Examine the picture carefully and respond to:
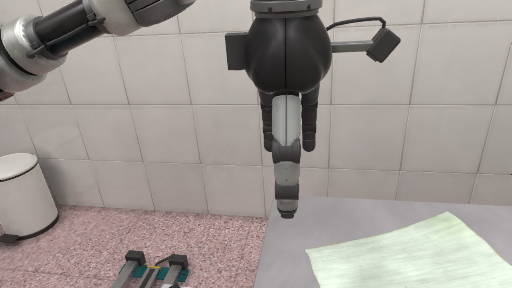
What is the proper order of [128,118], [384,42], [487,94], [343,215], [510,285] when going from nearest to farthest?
1. [384,42]
2. [510,285]
3. [343,215]
4. [487,94]
5. [128,118]

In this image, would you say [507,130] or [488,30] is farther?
[507,130]

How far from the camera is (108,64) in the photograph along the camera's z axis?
148.4cm

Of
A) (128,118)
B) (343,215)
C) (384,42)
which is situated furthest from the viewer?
(128,118)

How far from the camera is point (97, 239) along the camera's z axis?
1.648 meters

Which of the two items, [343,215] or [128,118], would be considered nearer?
[343,215]

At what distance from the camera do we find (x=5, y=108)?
66.70 inches

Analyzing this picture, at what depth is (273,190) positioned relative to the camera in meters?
1.629

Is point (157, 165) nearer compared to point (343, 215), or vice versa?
point (343, 215)

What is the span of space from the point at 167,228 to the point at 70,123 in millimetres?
706

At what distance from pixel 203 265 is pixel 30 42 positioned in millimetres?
1147

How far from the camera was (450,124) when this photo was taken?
4.386 ft

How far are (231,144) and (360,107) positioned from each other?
23.14 inches

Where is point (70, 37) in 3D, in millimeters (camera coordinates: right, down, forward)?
(-299, -172, 545)

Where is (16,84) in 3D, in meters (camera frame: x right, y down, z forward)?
(-0.410, -0.102, 0.577)

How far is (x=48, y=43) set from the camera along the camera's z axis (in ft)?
1.785

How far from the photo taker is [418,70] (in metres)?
1.268

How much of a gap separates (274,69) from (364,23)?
110.5cm

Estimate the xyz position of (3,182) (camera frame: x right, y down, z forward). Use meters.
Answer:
(-1.149, 0.175, 1.537)

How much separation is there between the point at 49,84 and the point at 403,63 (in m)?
1.555

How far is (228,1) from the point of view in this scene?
1.278 meters

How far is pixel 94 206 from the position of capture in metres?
1.893

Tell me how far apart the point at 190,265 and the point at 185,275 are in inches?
2.62
